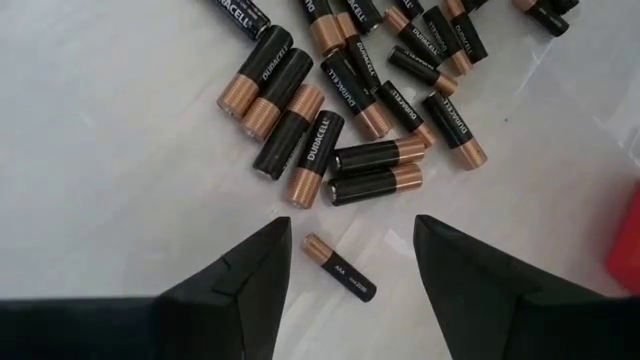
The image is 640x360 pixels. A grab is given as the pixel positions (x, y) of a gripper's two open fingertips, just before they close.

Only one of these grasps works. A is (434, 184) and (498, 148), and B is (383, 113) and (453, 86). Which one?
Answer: A

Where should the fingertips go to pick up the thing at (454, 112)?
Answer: [[412, 81], [483, 183]]

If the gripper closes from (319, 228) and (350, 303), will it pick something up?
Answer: No

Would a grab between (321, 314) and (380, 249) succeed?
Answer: Yes

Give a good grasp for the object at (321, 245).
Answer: [[316, 295], [356, 240]]

